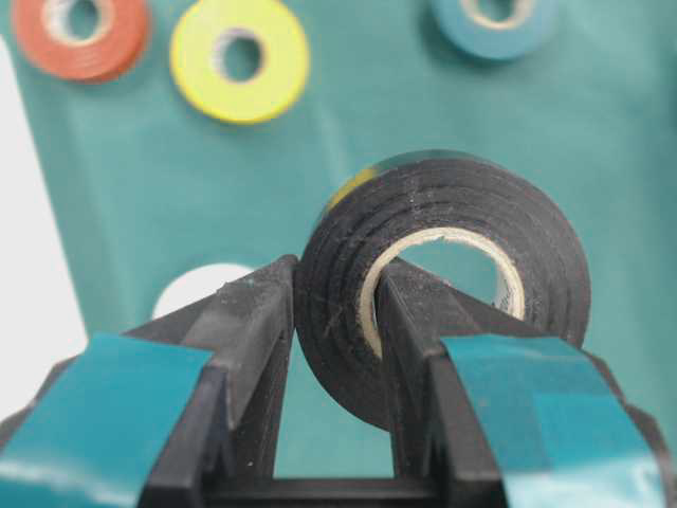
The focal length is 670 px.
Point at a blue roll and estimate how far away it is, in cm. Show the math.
Position in the image: (511, 37)
Edges: (441, 30), (553, 30)
Span in pixels = 553 − 441 = 112 px
Actual span ≈ 6.4 cm
Depth = focal length × actual span ÷ span in pixels = 670 × 6.4 ÷ 112 = 38.3 cm
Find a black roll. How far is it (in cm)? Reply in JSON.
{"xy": [421, 195], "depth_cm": 14.2}
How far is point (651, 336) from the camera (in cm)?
41.0
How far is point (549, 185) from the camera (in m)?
0.407
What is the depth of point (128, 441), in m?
0.075
